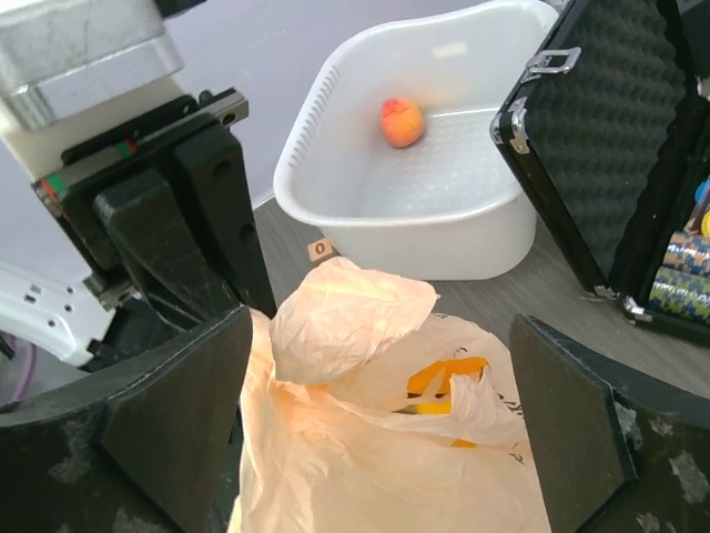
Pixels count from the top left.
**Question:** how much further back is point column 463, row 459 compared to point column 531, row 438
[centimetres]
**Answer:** 8.6

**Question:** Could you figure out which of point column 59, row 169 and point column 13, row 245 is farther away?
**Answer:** point column 13, row 245

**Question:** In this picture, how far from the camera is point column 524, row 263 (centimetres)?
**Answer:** 51.3

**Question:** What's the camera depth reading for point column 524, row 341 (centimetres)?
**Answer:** 13.2

